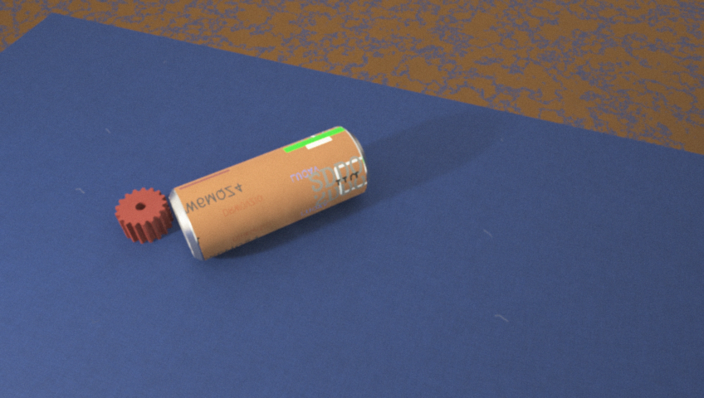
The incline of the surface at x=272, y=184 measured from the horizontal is 32 deg.
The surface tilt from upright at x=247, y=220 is 23 deg.
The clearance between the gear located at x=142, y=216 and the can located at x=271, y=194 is 0.7 cm.
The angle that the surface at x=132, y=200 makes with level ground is 1 deg.
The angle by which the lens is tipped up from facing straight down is 41 deg.
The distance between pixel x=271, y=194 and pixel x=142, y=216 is 9.7 cm.
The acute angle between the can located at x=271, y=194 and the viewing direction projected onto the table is 61 deg.
